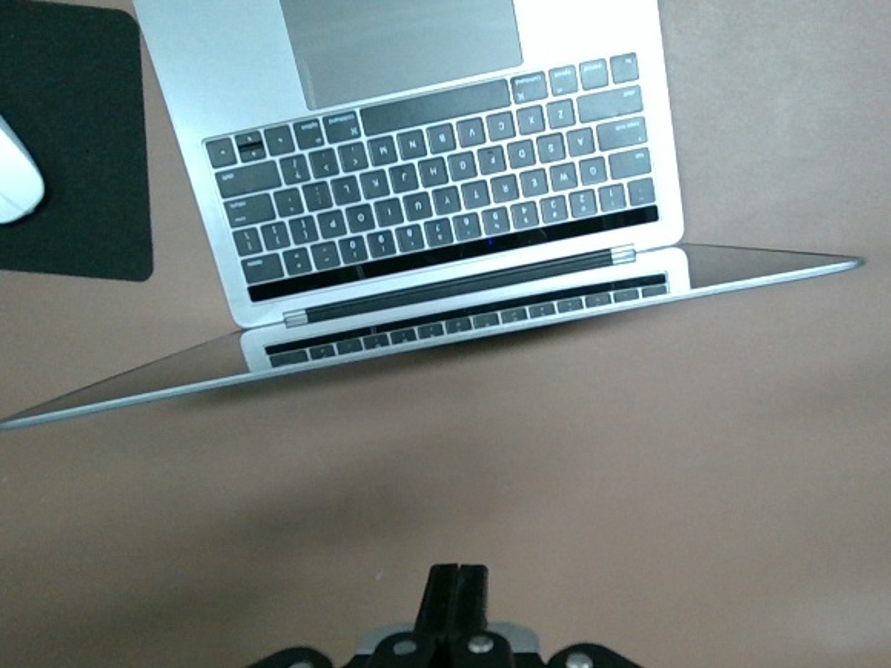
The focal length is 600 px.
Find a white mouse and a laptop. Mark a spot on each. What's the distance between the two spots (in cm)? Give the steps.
White mouse: at (16, 198), depth ≈ 36.5 cm
Laptop: at (404, 157), depth ≈ 36.7 cm
Gap in the image plane ≈ 24.2 cm
Depth gap = 36.7 − 36.5 = 0.2 cm
Straight-line distance = √(gap in the image plane² + depth gap²) = √(24.2² + 0.2²) = 24.2 cm
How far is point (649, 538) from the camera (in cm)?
44.1
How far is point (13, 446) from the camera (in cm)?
42.1
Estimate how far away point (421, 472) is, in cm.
42.7
